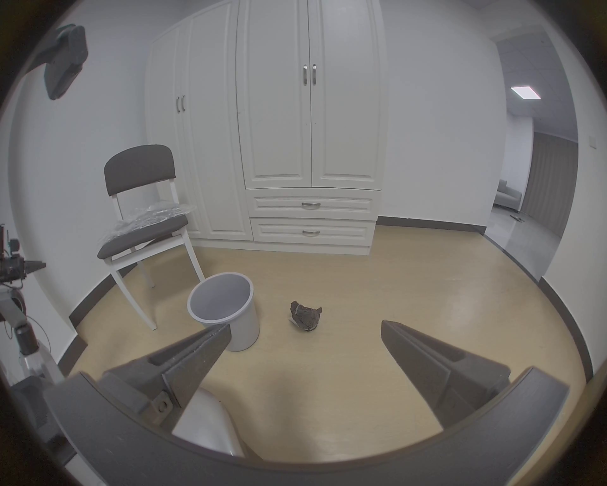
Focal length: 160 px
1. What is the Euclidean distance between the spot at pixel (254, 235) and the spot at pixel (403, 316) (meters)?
0.996
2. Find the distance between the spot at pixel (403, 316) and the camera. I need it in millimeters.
648
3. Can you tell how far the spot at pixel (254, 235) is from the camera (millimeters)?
1099
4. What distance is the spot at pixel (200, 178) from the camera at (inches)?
36.3
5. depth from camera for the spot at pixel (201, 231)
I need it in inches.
44.6
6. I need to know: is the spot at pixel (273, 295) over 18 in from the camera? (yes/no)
yes
